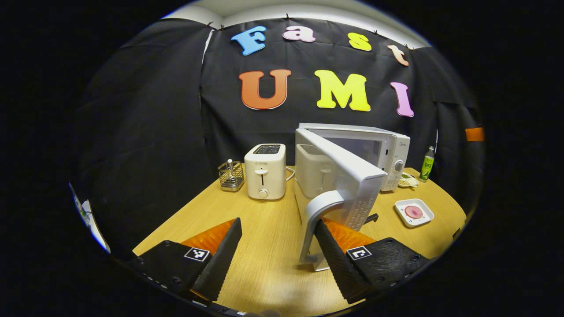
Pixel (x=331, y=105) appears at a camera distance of 707 mm.
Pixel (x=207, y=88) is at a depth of 662 mm.
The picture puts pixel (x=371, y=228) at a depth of 263 mm.
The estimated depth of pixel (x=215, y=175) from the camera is 838 mm.
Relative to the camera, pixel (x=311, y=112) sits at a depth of 724 mm.
